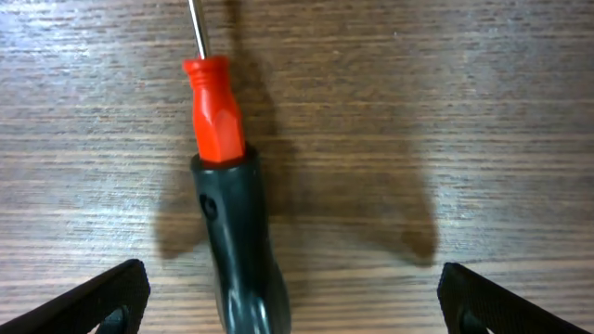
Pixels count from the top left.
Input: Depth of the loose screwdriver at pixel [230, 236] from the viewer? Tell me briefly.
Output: About 7.7 centimetres.
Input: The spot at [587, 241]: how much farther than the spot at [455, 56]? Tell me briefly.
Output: 2.3 centimetres farther.
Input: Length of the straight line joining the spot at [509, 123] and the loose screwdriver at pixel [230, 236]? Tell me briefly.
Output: ~8.0 centimetres
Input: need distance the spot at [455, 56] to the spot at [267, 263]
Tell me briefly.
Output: Looks like 7.4 centimetres.
